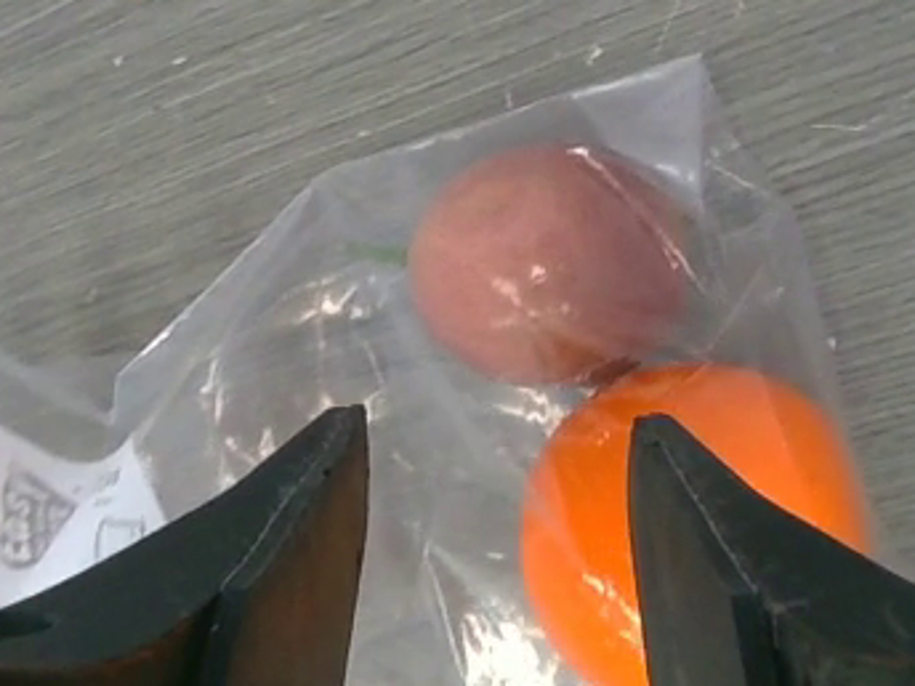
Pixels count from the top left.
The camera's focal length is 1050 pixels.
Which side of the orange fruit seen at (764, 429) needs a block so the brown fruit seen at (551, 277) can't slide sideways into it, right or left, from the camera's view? left
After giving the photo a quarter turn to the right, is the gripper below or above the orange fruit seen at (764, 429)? above
